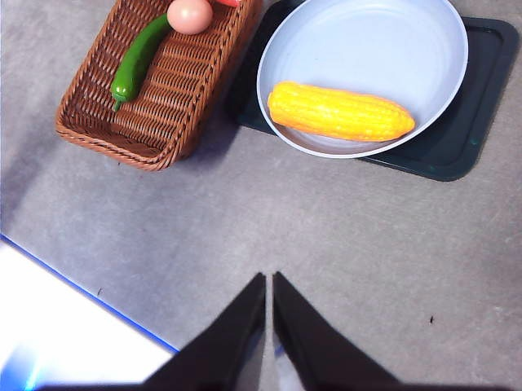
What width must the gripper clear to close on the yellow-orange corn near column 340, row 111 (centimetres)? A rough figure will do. I'd estimate 4cm.
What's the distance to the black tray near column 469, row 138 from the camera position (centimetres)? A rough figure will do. Somewhere near 32cm.
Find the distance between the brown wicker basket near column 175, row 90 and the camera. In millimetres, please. About 456mm from the camera.
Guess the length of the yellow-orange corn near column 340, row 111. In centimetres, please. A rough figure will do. close to 14cm
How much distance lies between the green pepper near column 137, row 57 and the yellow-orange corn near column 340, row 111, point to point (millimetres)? It comes to 287mm.
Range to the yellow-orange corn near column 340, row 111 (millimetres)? 330mm or so.
